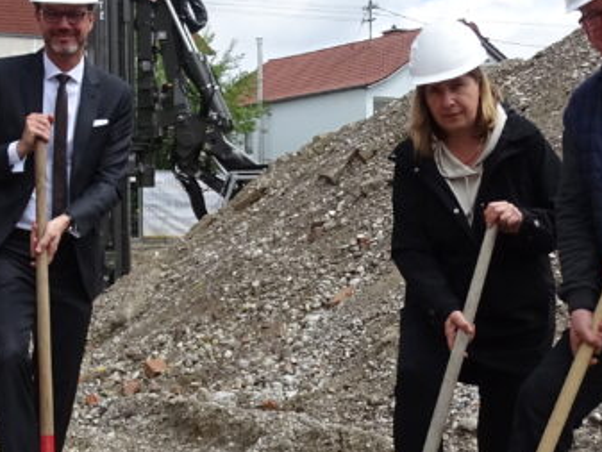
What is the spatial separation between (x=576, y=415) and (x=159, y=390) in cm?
529

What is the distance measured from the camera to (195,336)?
31.4ft

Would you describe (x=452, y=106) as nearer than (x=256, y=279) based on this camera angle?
Yes

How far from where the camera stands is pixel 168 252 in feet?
41.6

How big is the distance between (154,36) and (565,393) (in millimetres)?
10554

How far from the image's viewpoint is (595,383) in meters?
3.83

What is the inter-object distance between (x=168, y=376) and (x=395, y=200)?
4.90 m

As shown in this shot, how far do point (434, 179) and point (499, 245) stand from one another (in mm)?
269

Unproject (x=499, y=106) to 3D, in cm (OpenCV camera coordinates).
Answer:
(58, -35, 425)

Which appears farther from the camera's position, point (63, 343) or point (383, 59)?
point (383, 59)

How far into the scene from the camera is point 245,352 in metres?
8.95

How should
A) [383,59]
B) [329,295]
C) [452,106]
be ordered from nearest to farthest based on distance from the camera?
1. [452,106]
2. [329,295]
3. [383,59]

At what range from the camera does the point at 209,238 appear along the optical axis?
12.3 m

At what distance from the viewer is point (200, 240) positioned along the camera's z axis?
492 inches

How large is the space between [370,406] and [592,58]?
499cm

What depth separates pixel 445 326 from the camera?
161 inches

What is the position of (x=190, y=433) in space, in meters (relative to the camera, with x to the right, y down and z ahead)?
(-0.62, 1.15, 7.96)

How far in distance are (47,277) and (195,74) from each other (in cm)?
1015

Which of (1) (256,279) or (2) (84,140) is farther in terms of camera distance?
(1) (256,279)

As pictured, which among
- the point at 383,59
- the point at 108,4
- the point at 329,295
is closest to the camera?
the point at 329,295

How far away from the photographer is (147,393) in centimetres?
888

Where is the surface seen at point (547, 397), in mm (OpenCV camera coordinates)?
(645, 450, 3788)

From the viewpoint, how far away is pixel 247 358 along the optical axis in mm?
8859
